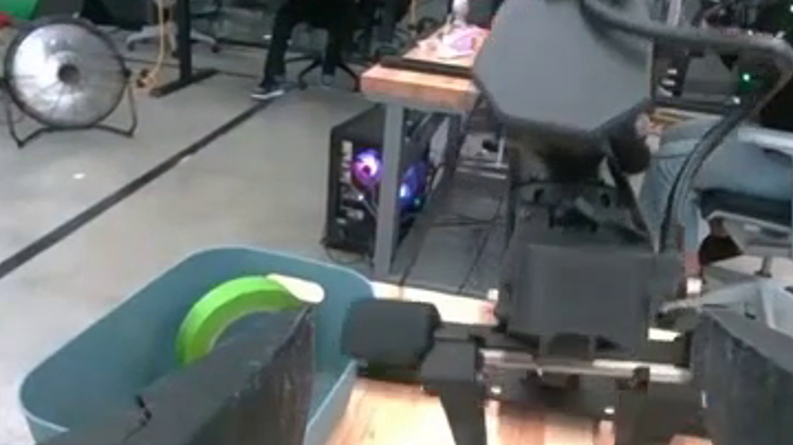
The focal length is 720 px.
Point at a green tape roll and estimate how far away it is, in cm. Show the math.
Location: (245, 296)
Endpoints: (176, 339), (281, 284)
Size in the image = √((281 − 176)² + (339 − 284)²) = 119 px
Real size ≈ 9.8 cm
Depth = focal length × real size / size in the image = 720 × 9.8 / 119 = 59.3 cm
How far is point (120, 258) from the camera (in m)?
2.495
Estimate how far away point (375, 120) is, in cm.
258.8
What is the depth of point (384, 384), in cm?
70.4
